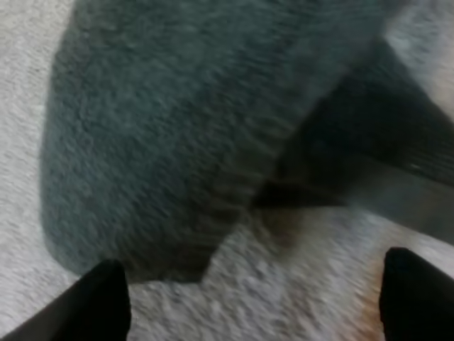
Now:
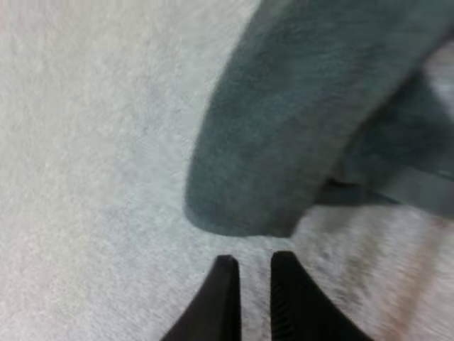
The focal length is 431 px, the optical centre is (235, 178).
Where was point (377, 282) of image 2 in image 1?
[328, 309]
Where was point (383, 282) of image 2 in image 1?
[336, 309]
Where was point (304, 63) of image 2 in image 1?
out of view
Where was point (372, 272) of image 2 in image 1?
[323, 297]
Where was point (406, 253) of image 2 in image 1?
[365, 273]
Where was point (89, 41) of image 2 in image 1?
out of view
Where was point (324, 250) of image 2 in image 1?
[261, 269]
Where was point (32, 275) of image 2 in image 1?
out of view
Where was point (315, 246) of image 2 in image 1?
[249, 264]
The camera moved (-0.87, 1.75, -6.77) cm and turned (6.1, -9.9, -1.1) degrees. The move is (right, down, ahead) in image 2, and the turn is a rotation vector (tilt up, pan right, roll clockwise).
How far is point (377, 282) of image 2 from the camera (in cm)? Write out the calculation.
In image 1: (328, 309)
Lens distortion: small
Without the rotation = (328, 309) rotated by (-6.1, 9.9, 1.1) degrees = (412, 373)
Parallax in y = 373 − 282 = 91 px
Pixels from centre = 373 − 178 = 195 px
Depth = (focal length × move down − pixels from centre × move ahead) ÷ parallax = (431 × 1.75 − 195 × (-6.77)) ÷ 91 = (754.25 − (-1320.15)) ÷ 91 = 2074.4 ÷ 91 = 22.8 cm
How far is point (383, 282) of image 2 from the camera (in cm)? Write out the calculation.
In image 1: (336, 309)
Lens distortion: small
Without the rotation = (336, 309) rotated by (-6.1, 9.9, 1.1) degrees = (422, 374)
Parallax in y = 374 − 282 = 92 px
Pixels from centre = 374 − 178 = 196 px
Depth = (focal length × move down − pixels from centre × move ahead) ÷ parallax = (431 × 1.75 − 196 × (-6.77)) ÷ 92 = (754.25 − (-1326.92)) ÷ 92 = 2081.17 ÷ 92 = 22.6 cm
